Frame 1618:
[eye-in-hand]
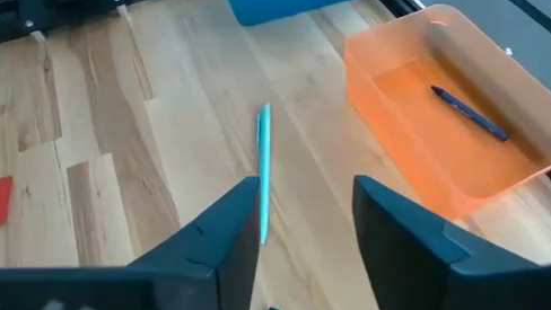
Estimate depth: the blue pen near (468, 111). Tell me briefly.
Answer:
0.368 m, roughly.
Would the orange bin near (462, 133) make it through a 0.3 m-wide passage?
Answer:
Yep
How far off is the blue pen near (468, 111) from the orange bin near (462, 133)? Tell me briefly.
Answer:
About 0.025 m, straight-line.
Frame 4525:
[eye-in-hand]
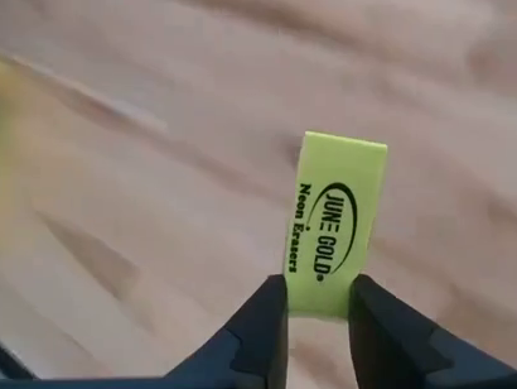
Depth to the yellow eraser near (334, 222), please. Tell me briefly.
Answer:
Maybe 0.101 m.
